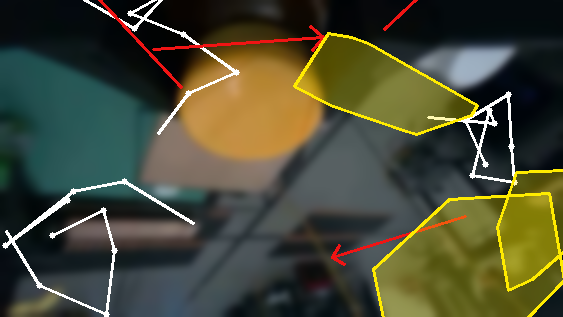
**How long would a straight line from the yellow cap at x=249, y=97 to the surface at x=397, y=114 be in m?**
2.1m.

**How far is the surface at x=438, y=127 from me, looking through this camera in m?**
2.3m.

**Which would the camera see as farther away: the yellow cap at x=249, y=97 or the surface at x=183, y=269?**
The surface at x=183, y=269.

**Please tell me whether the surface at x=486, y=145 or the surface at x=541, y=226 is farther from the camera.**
The surface at x=541, y=226.

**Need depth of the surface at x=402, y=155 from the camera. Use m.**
2.5m.

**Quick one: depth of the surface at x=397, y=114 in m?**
2.0m.

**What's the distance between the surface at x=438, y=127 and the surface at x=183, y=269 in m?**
2.7m.

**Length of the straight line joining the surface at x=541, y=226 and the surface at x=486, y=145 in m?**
1.1m.

